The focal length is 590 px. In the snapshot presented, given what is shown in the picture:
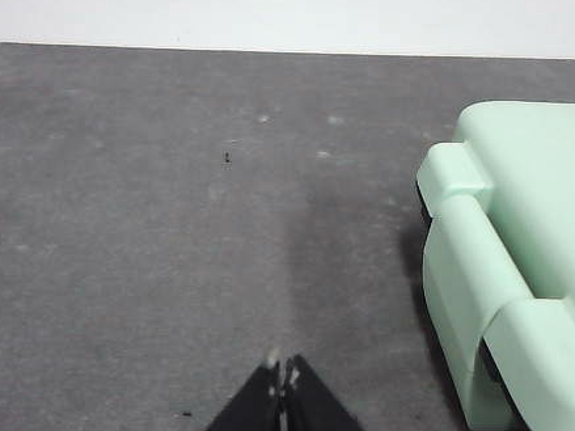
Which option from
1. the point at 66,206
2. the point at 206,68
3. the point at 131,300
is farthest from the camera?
the point at 206,68

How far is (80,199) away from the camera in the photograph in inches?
15.58

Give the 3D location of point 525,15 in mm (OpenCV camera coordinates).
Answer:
(271, -228, 688)

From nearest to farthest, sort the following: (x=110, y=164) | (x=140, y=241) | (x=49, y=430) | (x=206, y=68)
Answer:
(x=49, y=430) < (x=140, y=241) < (x=110, y=164) < (x=206, y=68)

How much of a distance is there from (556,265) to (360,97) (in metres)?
0.39

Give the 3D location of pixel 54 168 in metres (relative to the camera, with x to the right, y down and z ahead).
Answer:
(-0.168, -0.034, 0.430)

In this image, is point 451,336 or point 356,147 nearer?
point 451,336

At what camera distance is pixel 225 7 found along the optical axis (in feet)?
2.19

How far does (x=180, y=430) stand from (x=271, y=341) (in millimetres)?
65

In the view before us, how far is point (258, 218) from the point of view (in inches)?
15.24

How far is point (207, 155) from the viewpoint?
0.46m

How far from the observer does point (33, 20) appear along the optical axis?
66.3 centimetres

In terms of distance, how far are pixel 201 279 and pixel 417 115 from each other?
30.1cm

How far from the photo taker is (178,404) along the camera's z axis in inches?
10.10

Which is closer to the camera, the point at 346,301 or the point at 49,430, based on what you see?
the point at 49,430

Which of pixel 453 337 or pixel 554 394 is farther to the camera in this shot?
pixel 453 337

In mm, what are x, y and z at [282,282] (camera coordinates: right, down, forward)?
(-3, 38, 332)

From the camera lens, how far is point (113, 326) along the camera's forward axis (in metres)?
0.29

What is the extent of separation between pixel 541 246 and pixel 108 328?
0.20 metres

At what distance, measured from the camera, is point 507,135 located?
29.8 cm

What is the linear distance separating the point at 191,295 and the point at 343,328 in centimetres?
8.3

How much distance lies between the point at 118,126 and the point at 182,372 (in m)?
0.28

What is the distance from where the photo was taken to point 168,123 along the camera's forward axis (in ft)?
1.66
